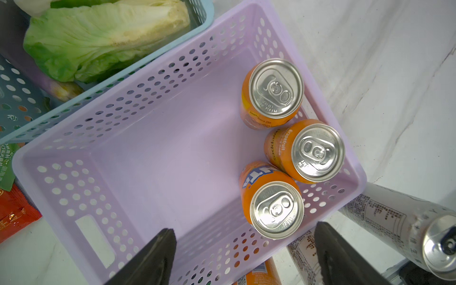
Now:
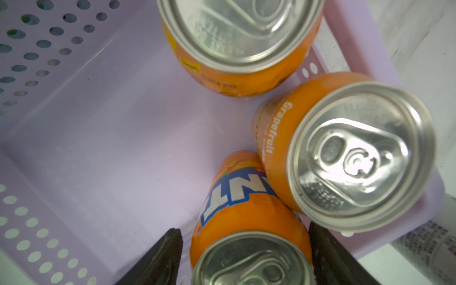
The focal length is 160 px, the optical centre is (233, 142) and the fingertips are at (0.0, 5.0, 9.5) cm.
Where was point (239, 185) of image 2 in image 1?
[264, 168]
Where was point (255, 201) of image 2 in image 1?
[276, 172]
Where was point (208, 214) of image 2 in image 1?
[253, 180]
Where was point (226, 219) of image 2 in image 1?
[261, 178]
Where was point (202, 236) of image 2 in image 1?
[252, 187]
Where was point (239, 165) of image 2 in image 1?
[260, 164]
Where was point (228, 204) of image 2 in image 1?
[263, 174]
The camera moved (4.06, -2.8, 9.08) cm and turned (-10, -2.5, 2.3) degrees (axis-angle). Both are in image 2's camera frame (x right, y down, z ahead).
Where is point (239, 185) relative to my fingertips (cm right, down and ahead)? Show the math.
Match in image 1: (264, 168)
Lens distortion: small
Corrected for the turn = (264, 168) rotated by (10, 2.5, -2.3) degrees = (271, 139)
Shift in y = 139 - 185 = -46 px
Pixels from centre = 139 - 142 = -3 px
Depth = (focal length * move down - pixels from centre * move ahead) / shift = (160 * (-2.8) - (-3) * 9.08) / (-46) = (-448 - (-27.24)) / (-46) = -420.76 / (-46) = 9.1 cm
Right of the camera: about 0.4 cm
Down from the camera: about 2.3 cm
Offset = (right, down, depth) - fingertips = (0.4, 2.3, 9.1) - (0.0, 5.0, 9.5) = (0.4, -2.7, -0.4) cm
Is that point where the fingertips would close? no
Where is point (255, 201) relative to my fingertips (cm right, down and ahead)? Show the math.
Match in image 1: (276, 172)
Lens distortion: small
Corrected for the turn = (276, 172) rotated by (10, 2.5, -2.3) degrees = (283, 142)
Shift in y = 142 - 201 = -59 px
Pixels from centre = 142 - 142 = 0 px
Depth = (focal length * move down - pixels from centre * move ahead) / shift = (160 * (-2.8) - 0 * 9.08) / (-59) = (-448 - 0) / (-59) = -448 / (-59) = 7.6 cm
Right of the camera: about 1.0 cm
Down from the camera: about 2.6 cm
Offset = (right, down, depth) - fingertips = (1.0, 2.6, 7.6) - (0.0, 5.0, 9.5) = (1.0, -2.4, -1.9) cm
Is that point where the fingertips would close? no
